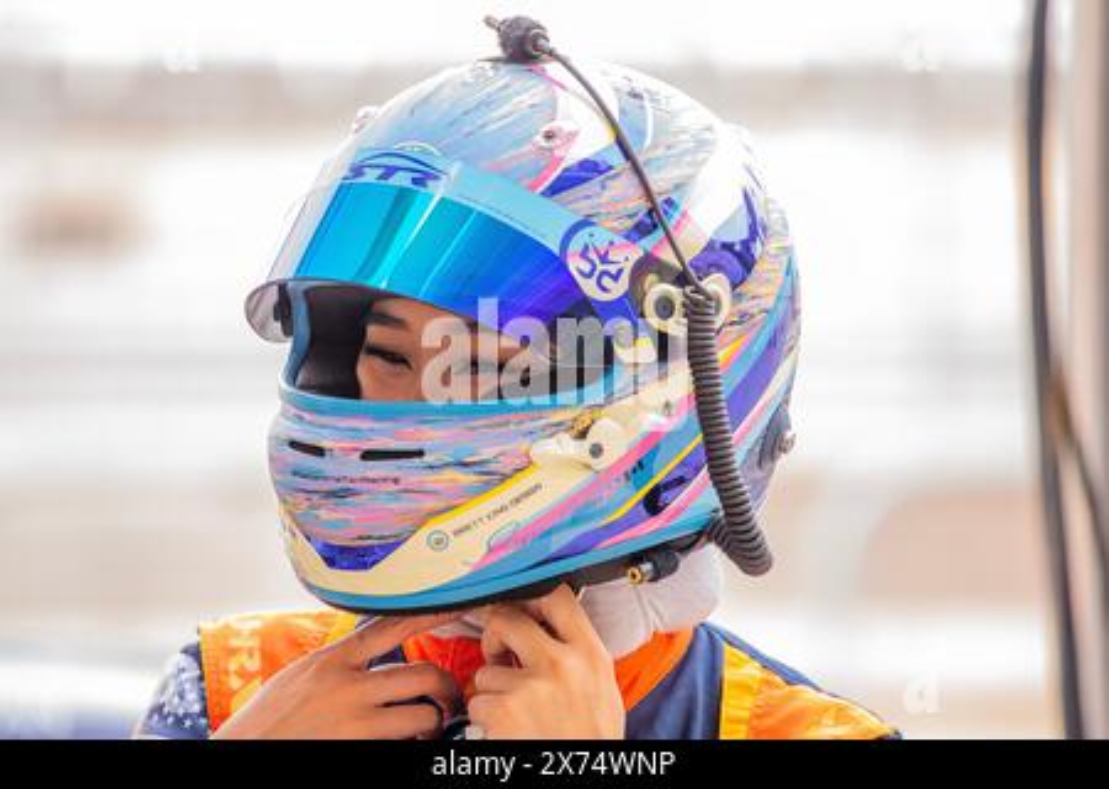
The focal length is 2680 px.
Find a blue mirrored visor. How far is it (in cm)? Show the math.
Position in the image: (449, 247)
Endpoints: (292, 228), (646, 267)
Span in the image = √((646 − 292)² + (267 − 228)²) = 356 px
Real span ≈ 18.8 cm
Distance from the camera = focal length × real span / span in the image = 2680 × 18.8 / 356 = 141.5 cm
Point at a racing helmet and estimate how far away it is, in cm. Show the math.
Position in the image: (523, 267)
Endpoints: (341, 602), (686, 99)
Span in the image = √((686 − 341)² + (602 − 99)²) = 610 px
Real span ≈ 32.3 cm
Distance from the camera = focal length × real span / span in the image = 2680 × 32.3 / 610 = 141.9 cm
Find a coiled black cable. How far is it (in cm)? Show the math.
Position in the image: (698, 329)
Endpoints: (526, 18), (767, 565)
Span in the image = √((767 − 526)² + (565 − 18)²) = 598 px
Real span ≈ 32.0 cm
Distance from the camera = focal length × real span / span in the image = 2680 × 32.0 / 598 = 143.4 cm
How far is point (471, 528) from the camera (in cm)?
139.7
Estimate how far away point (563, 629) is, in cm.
141.3
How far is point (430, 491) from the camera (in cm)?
139.6
